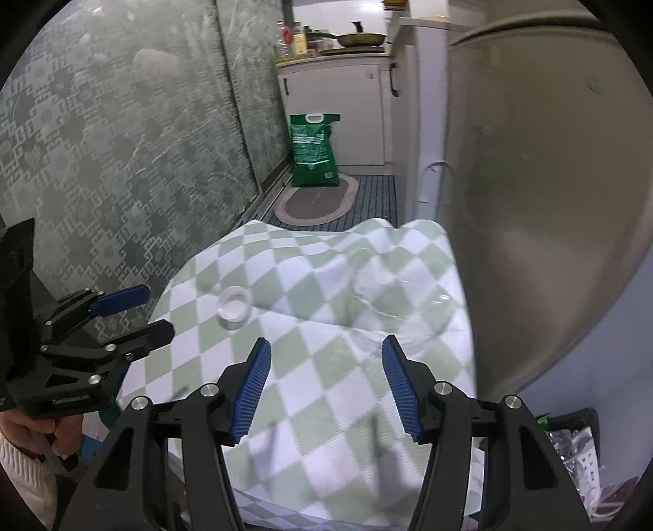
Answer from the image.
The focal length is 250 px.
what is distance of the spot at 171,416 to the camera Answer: Roughly 58 millimetres
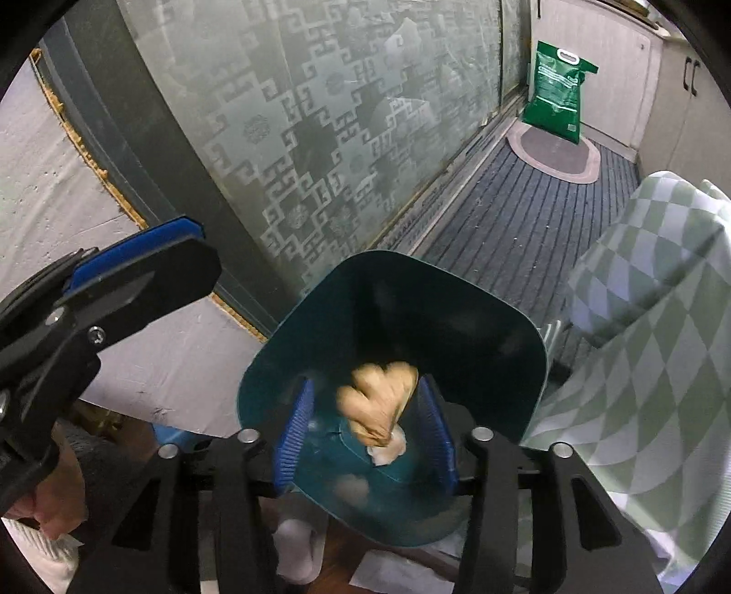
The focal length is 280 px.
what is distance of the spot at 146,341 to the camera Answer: Roughly 167 millimetres
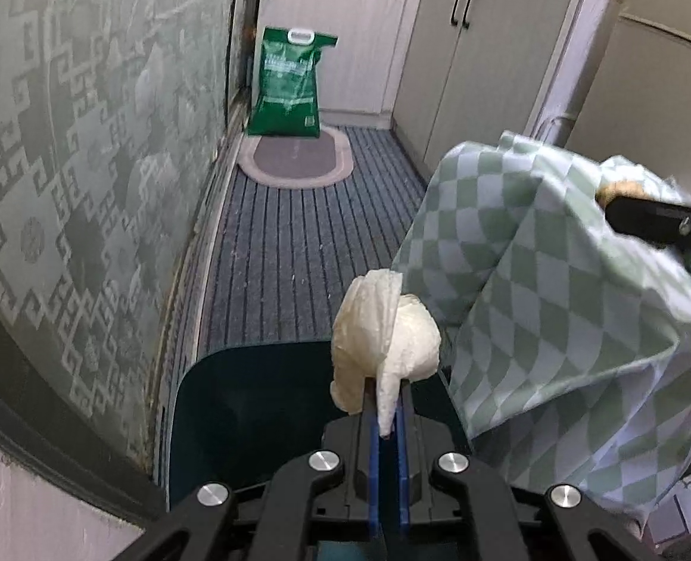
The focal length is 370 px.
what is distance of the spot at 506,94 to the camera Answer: Roughly 659 millimetres
